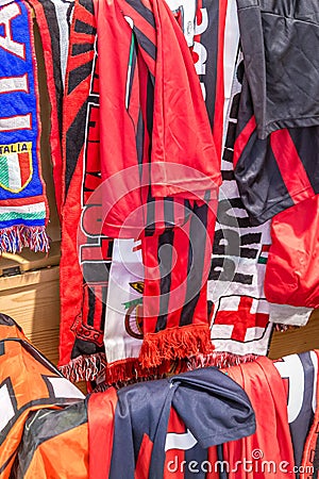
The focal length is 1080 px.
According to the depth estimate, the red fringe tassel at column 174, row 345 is 8.5 ft from the camera.
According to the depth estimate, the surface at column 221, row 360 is 9.0 ft from the camera.
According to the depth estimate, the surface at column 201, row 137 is 7.9 ft from the camera.
